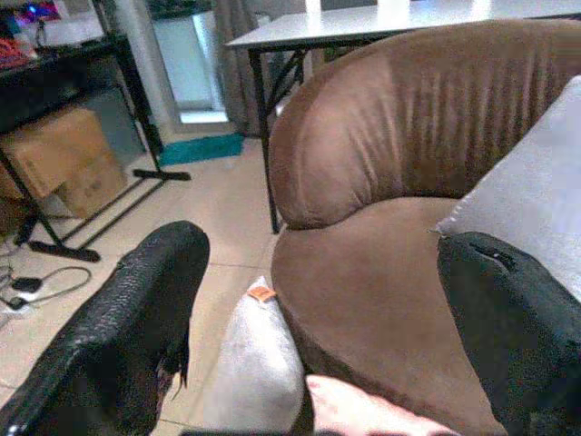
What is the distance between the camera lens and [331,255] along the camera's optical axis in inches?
29.28

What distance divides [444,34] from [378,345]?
69.3cm

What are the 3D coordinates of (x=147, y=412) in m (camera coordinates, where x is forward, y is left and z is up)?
(0.069, 0.028, -0.037)

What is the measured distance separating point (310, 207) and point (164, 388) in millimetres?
737

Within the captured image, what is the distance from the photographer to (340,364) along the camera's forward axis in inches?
23.82

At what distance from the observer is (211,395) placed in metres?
0.742

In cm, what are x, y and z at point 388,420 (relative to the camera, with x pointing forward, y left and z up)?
(53.4, -13.3, -29.4)

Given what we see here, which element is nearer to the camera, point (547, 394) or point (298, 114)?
point (547, 394)

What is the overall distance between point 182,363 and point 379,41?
96.8cm

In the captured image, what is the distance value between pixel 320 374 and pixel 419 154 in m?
0.528

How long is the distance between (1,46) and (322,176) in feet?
3.878

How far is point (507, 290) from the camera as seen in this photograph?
0.074 m

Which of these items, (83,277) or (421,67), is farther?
(83,277)

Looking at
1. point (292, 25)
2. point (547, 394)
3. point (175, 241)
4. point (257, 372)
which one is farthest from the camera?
point (292, 25)

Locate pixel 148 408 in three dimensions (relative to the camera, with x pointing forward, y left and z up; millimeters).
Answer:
(69, 28, -36)

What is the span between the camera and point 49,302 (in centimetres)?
127.1

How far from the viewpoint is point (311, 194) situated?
79.7 centimetres

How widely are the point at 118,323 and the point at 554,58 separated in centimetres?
92.9

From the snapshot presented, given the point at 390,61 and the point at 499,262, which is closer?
the point at 499,262

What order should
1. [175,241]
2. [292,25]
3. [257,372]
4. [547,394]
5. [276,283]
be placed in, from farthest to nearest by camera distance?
[292,25] → [276,283] → [257,372] → [175,241] → [547,394]

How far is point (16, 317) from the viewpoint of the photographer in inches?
48.52

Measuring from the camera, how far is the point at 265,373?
606 millimetres

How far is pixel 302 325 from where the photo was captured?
0.661 metres
